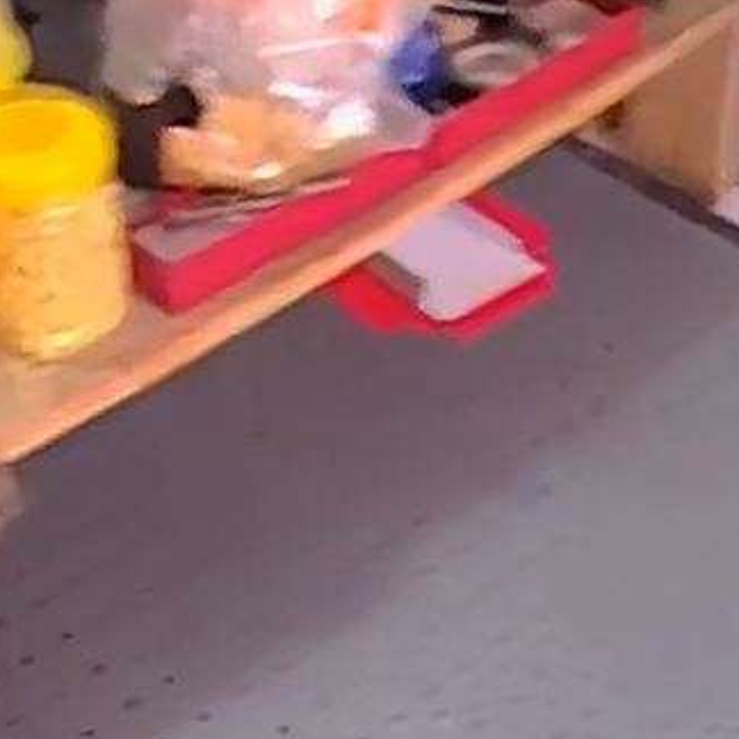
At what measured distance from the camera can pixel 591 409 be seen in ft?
3.45

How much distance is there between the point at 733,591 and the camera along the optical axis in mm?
917

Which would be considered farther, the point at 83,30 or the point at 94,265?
the point at 83,30

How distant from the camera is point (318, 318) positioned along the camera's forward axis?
42.43 inches

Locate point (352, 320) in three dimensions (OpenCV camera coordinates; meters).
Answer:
(-0.011, -0.033, 1.085)

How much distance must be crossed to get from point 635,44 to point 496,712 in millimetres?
432

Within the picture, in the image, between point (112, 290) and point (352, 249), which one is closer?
point (112, 290)

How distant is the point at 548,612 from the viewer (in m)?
0.91

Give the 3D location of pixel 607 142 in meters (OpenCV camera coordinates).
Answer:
(0.188, -0.178, 1.268)

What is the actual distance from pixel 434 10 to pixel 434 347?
22.4 centimetres

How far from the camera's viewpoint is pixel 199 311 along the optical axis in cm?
84.8

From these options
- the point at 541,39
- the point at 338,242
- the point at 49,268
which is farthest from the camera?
the point at 541,39

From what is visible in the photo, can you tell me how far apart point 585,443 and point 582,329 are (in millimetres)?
142

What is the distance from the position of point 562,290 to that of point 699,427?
0.581 feet

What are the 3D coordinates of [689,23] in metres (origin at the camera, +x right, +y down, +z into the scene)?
(0.212, -0.228, 1.057)

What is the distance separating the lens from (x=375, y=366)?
41.77 inches

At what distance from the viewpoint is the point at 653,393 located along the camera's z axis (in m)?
1.08

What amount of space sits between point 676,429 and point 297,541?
0.25 m

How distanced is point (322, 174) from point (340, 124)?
3.1 centimetres

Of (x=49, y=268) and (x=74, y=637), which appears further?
(x=74, y=637)

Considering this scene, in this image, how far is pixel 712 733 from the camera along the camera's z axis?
2.760 ft

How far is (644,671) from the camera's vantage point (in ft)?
2.87

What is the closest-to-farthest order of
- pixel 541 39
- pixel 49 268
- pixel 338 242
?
pixel 49 268 → pixel 338 242 → pixel 541 39
